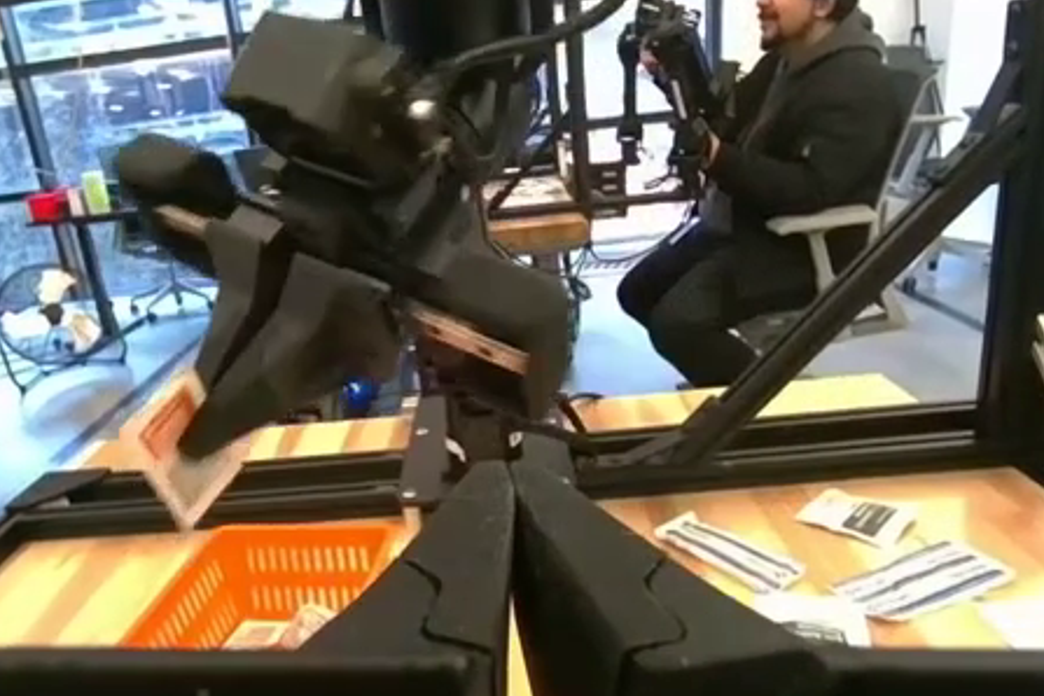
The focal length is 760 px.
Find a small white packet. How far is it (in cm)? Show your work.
Position in the image: (767, 571)
Opposite edges: (666, 525), (793, 584)
Size in pixels = √((793 - 666)² + (584 - 525)²) = 140 px
Real size ≈ 8.8 cm
Depth = focal length · real size / size in pixels = 760 · 8.8 / 140 = 47.8 cm
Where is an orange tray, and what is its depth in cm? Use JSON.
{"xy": [262, 571], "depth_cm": 46.0}
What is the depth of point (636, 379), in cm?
258.1
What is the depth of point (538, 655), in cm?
8.7
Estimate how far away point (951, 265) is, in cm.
359.2
